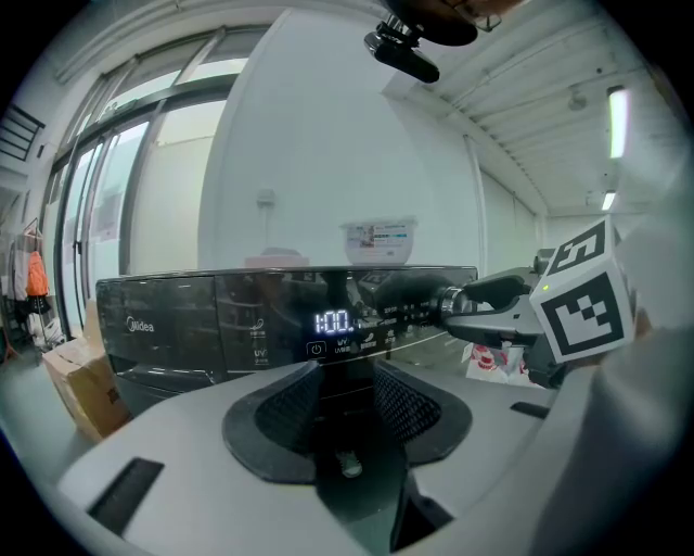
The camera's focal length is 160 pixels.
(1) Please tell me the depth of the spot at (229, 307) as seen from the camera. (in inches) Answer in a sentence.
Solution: The distance between the lens and the spot at (229, 307) is 4.8 in.
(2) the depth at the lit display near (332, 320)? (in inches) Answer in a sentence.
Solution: The image puts the lit display near (332, 320) at a depth of 5.9 in.
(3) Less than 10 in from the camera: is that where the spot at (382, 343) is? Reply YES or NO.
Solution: YES.
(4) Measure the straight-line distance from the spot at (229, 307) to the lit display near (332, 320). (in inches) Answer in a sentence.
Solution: The vector from the spot at (229, 307) to the lit display near (332, 320) has a length of 3.7 in.
